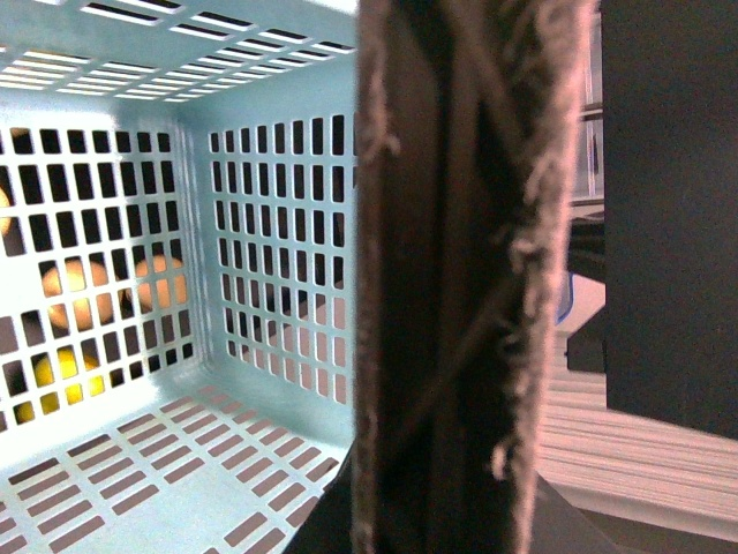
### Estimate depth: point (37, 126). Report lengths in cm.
about 25.2 centimetres

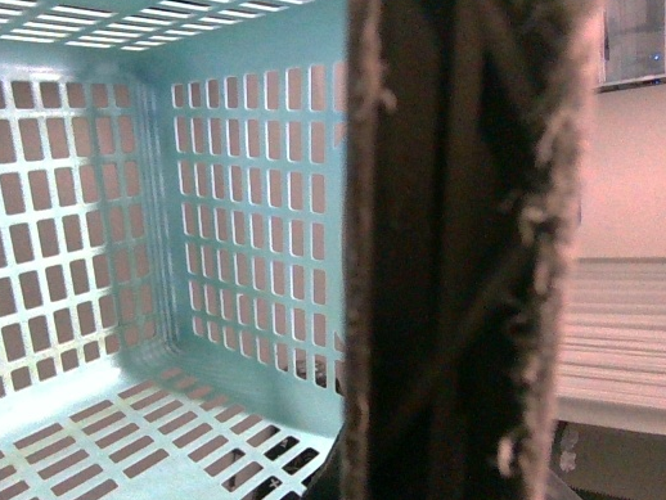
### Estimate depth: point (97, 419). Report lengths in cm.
about 31.7 centimetres

